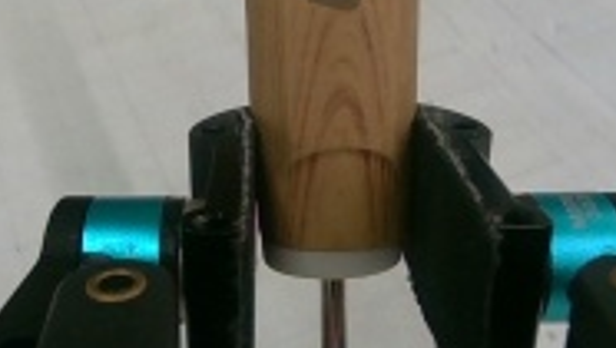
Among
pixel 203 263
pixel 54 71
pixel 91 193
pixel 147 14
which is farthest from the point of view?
pixel 147 14

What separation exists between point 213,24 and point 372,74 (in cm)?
19.9

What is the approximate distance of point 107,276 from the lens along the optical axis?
0.224 ft

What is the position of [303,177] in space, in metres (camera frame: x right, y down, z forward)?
(-0.001, 0.000, 0.089)

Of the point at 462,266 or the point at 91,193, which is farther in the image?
the point at 91,193

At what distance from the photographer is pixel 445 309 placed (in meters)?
0.09

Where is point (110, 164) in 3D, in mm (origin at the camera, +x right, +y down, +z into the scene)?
(-63, -3, 228)

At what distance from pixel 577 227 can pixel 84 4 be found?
0.24 m

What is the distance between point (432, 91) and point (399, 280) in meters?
0.08

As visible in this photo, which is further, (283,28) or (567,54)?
(567,54)

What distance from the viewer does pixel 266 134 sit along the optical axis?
0.09 metres

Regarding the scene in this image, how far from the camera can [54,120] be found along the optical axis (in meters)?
0.24

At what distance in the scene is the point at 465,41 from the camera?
273mm

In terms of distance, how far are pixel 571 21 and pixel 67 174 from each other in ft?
0.65

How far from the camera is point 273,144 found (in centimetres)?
8.9

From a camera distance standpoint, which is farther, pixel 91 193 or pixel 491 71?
pixel 491 71

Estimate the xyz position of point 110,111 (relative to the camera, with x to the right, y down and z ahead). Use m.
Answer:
(-0.068, -0.022, 0.242)

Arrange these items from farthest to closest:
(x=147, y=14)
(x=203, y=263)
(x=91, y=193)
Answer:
(x=147, y=14)
(x=91, y=193)
(x=203, y=263)

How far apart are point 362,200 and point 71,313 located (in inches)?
1.55

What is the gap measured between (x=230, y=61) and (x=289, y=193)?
17.8cm

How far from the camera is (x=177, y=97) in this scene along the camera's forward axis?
24.8 centimetres

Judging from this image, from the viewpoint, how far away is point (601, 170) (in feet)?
0.77

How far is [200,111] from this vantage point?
24.5cm
